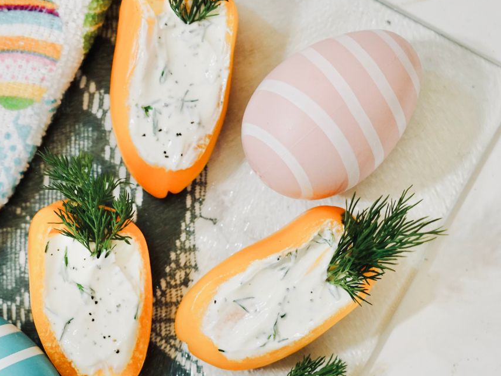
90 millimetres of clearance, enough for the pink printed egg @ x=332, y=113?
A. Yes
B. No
A
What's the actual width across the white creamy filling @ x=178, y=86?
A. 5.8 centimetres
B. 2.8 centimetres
B
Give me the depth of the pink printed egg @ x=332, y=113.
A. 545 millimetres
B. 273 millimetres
B
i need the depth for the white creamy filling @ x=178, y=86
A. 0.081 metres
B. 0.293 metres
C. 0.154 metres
B
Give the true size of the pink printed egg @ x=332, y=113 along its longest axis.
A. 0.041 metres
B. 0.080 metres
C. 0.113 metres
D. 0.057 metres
D
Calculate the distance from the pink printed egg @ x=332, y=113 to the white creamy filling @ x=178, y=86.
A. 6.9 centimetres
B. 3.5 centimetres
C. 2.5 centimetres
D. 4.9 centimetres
D
